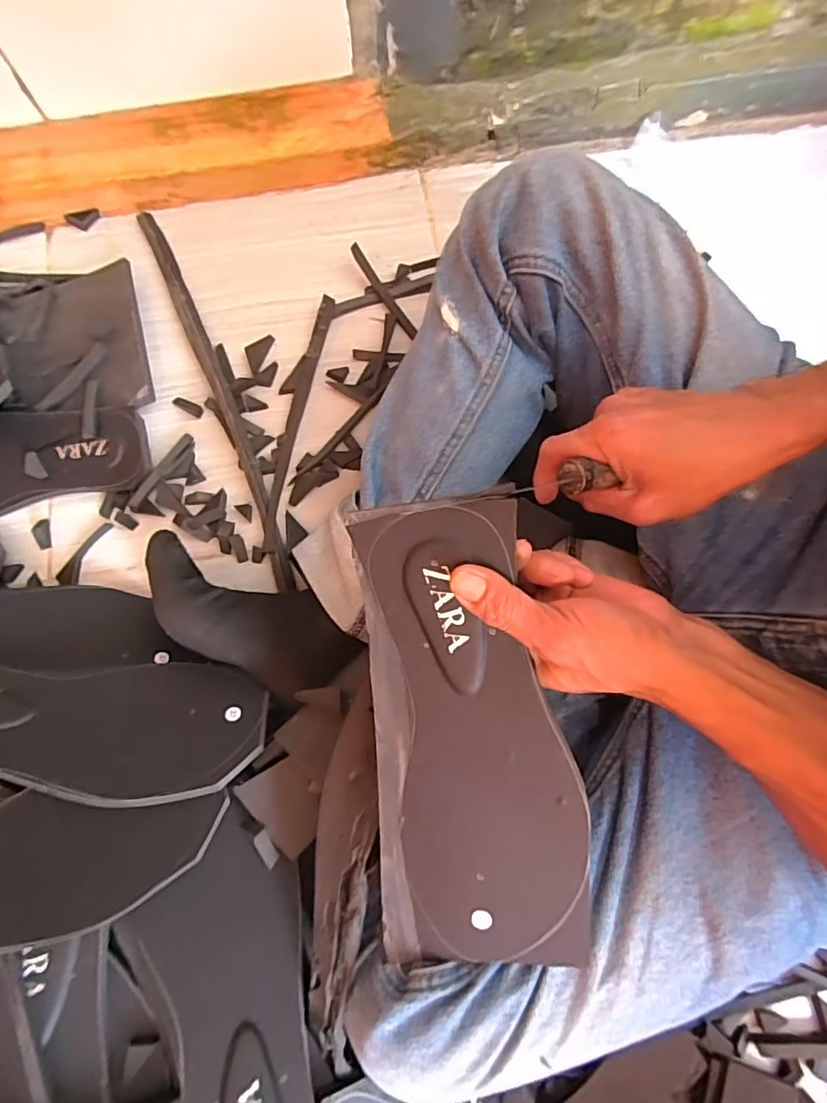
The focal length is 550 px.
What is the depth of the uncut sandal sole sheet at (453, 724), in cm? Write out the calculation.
Opposite edges: (453, 500), (494, 963)
Real size ≈ 24.5 cm
Size in the image = √((494 - 453)² + (963 - 500)²) = 465 px
Distance from the camera = focal length · real size / size in the image = 550 · 24.5 / 465 = 29.0 cm
